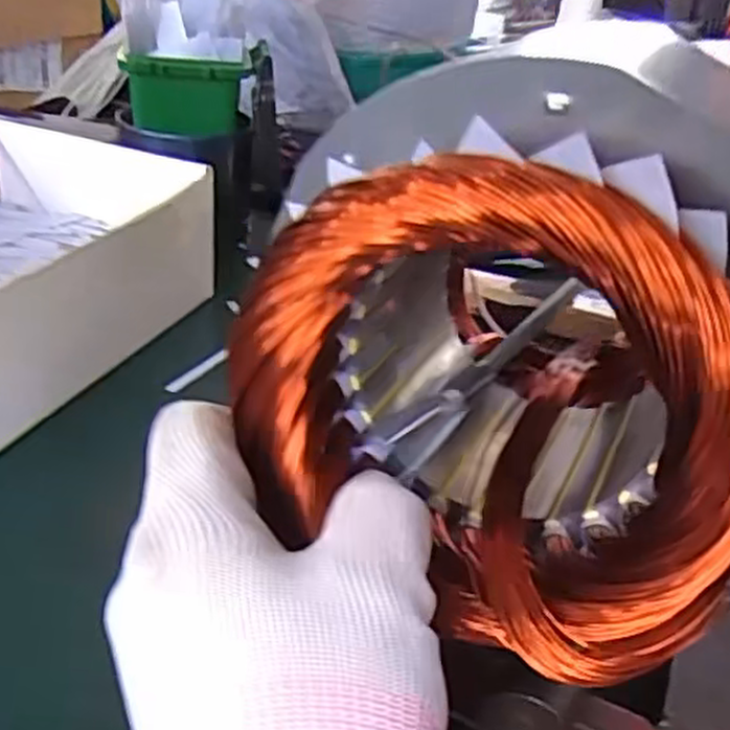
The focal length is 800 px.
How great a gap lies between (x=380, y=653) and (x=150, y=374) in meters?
0.299

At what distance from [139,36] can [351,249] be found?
453 mm

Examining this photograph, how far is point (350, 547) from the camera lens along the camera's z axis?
0.179m

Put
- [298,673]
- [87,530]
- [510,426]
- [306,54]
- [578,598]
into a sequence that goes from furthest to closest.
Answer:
[306,54] > [87,530] > [510,426] > [578,598] > [298,673]

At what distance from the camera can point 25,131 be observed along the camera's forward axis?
522 mm

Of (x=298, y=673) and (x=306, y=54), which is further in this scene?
(x=306, y=54)

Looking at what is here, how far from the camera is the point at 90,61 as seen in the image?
0.848 meters

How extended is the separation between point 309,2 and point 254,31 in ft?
0.214

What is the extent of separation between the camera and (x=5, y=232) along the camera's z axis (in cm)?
48.1

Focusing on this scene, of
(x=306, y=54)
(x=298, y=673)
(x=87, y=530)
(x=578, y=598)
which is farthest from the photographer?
(x=306, y=54)

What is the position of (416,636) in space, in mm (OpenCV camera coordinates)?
(10, 58, 165)

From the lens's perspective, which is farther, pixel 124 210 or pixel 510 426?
pixel 124 210

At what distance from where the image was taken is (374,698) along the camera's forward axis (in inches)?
6.02

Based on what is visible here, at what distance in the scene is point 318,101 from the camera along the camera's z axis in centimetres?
78.7

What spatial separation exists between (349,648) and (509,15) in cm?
203.4

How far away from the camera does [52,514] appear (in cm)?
33.4

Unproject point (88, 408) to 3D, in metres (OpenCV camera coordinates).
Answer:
(-0.141, 0.024, 0.397)

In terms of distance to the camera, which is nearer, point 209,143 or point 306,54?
point 209,143

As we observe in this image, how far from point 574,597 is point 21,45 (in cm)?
80.9

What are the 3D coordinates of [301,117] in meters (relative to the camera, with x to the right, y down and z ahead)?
(-0.064, -0.222, 0.781)

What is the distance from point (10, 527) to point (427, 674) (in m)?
0.234

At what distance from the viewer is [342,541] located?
0.181 m

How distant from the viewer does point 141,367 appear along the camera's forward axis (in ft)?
1.429
